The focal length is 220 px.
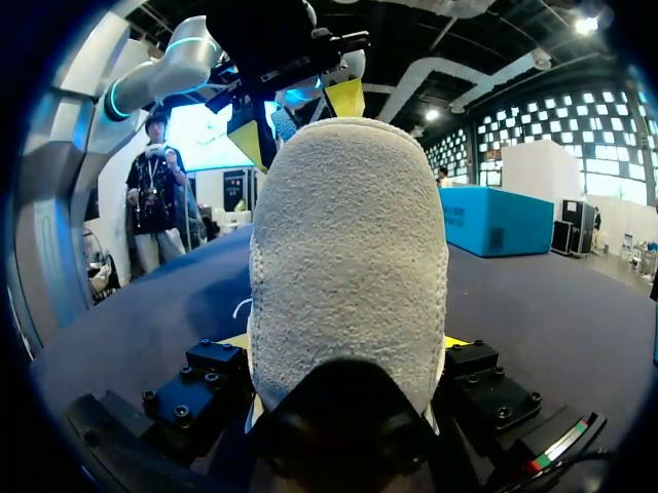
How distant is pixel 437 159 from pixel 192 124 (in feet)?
23.275

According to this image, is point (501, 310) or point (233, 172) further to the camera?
point (233, 172)

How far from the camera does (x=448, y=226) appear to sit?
1.634 feet

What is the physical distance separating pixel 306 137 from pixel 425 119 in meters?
7.586

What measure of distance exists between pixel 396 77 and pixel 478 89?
90.97 inches

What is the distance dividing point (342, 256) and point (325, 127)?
0.044 m

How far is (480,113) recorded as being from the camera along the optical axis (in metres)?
4.551

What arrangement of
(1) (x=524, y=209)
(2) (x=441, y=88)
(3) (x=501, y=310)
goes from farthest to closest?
(2) (x=441, y=88), (1) (x=524, y=209), (3) (x=501, y=310)

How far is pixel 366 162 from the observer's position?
62 mm

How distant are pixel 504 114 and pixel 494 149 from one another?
115.2cm

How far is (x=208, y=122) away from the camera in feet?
4.520

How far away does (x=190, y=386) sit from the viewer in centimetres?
4.9

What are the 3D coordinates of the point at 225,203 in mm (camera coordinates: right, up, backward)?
(-2447, 1014, -3958)

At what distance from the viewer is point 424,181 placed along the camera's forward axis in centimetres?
6.6

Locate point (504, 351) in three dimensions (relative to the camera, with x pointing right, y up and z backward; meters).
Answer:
(0.126, -0.078, -0.121)

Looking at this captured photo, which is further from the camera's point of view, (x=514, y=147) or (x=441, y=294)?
(x=514, y=147)

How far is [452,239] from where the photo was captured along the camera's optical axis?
0.482m

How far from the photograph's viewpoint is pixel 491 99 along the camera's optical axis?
392.6 centimetres

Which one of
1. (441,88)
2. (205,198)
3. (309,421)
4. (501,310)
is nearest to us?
(309,421)

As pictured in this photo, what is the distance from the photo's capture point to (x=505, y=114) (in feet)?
12.161

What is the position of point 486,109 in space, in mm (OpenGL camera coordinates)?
(4233, 4226, -4269)

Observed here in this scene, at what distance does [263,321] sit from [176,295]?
9.58 inches
